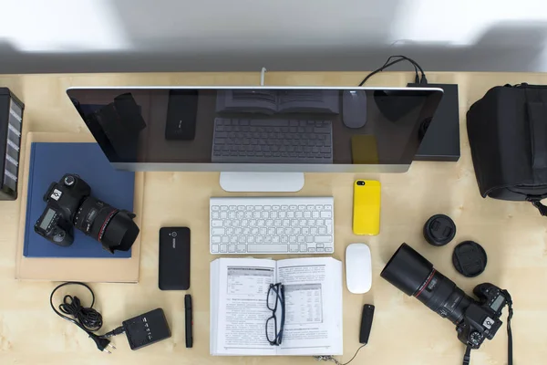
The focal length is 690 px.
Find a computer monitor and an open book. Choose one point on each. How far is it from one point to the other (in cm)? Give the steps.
Computer monitor: pixel (258, 128), depth ≈ 133.9 cm
Open book: pixel (254, 312), depth ≈ 143.6 cm
Gap in the image plane ≈ 37.8 cm
Depth gap = 143.6 - 133.9 = 9.7 cm
Straight-line distance = √(gap in the image plane² + depth gap²) = √(37.8² + 9.7²) = 39.0 cm
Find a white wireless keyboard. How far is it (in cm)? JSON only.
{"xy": [272, 225], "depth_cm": 147.7}
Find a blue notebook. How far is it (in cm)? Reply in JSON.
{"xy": [92, 175], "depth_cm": 147.9}
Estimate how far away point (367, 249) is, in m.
1.457
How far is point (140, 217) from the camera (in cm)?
148.1
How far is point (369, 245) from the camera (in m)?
1.469
